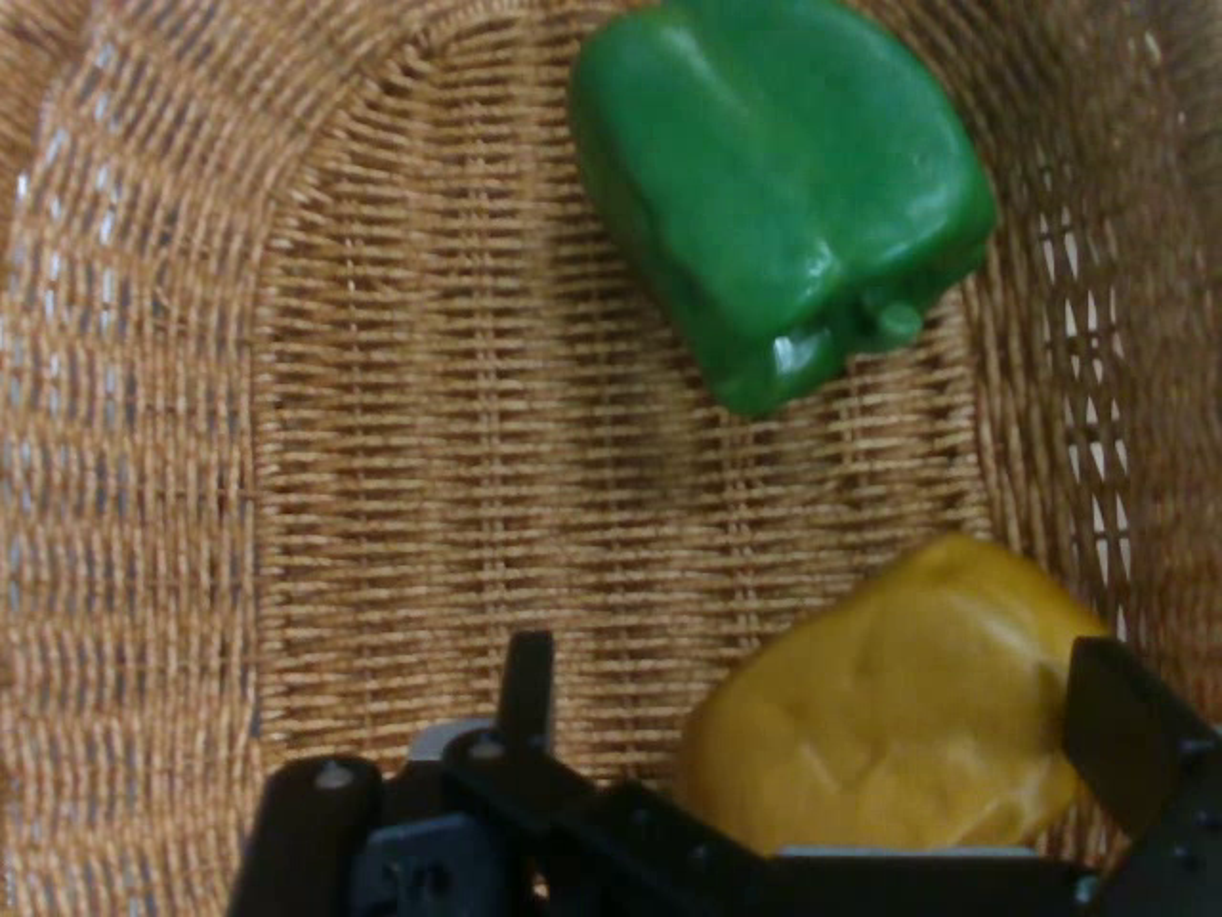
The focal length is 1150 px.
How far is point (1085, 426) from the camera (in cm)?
22.9
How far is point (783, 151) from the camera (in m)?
0.199
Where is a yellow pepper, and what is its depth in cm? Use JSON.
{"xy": [898, 705], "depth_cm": 19.0}
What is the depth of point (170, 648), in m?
0.254
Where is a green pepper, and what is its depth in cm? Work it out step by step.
Location: (783, 182)
Edge pixels: (627, 256), (938, 81)
Apparent size = sqrt((938 - 627)^2 + (256 - 81)^2) = 357 px
True size: about 6.4 cm
Depth = focal length * true size / apparent size = 1150 * 6.4 / 357 = 20.6 cm
